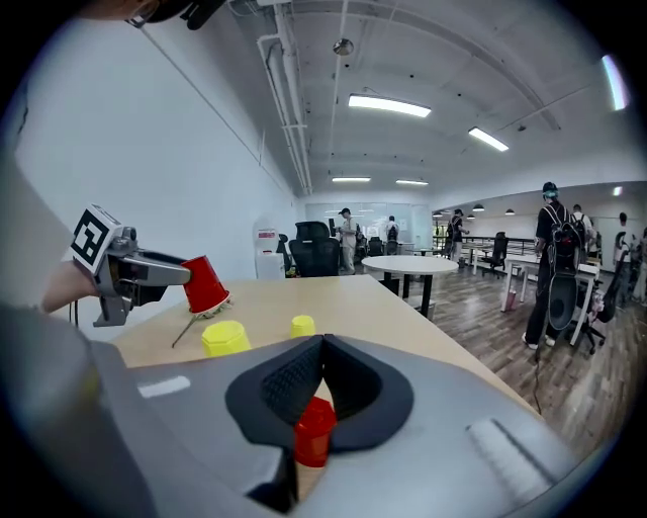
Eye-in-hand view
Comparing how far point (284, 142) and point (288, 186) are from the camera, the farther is point (288, 186).
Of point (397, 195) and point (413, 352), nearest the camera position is point (413, 352).
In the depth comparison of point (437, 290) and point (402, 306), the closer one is point (402, 306).
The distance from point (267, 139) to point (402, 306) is 2.97 m.
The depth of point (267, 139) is 2.09 m.
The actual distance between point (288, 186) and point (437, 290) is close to 4.27 m.
